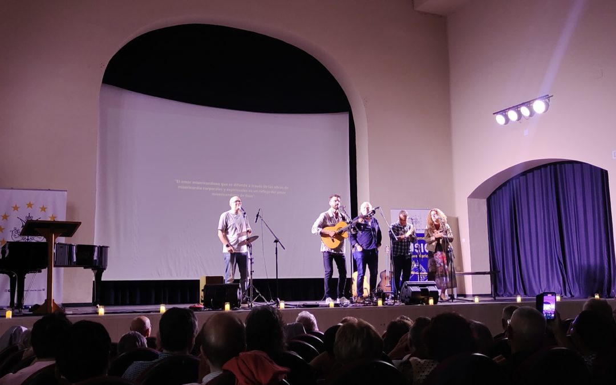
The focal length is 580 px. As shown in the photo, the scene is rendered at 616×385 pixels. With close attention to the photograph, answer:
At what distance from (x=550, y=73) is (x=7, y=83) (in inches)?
323

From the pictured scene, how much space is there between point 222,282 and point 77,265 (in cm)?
176

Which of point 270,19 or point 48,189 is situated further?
point 270,19

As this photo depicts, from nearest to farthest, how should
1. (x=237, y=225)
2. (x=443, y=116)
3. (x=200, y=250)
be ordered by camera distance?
(x=237, y=225), (x=200, y=250), (x=443, y=116)

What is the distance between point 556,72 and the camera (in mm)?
9141

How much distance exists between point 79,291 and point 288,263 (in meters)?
3.50

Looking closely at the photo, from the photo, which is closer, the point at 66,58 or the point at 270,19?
the point at 66,58

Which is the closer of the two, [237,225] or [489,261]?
[237,225]

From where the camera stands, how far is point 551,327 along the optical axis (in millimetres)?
3580

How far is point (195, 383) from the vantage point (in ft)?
6.66

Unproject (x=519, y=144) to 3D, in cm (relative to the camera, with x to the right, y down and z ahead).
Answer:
(358, -82, 973)

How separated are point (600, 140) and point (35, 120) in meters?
8.17

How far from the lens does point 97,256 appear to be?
22.9ft

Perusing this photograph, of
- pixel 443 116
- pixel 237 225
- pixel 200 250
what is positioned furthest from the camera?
pixel 443 116

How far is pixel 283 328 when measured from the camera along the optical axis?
2.57m

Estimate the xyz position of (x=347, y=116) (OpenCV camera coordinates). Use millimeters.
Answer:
(746, -1448, 10992)

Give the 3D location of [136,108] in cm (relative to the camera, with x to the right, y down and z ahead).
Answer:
(-275, -135, 920)

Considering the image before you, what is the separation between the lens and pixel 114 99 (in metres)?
9.09

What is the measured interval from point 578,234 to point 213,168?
6139 mm

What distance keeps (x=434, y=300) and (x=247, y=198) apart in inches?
152

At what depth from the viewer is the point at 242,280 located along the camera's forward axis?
747 cm

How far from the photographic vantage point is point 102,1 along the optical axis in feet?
28.9

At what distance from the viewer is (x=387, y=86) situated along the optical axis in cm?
1085
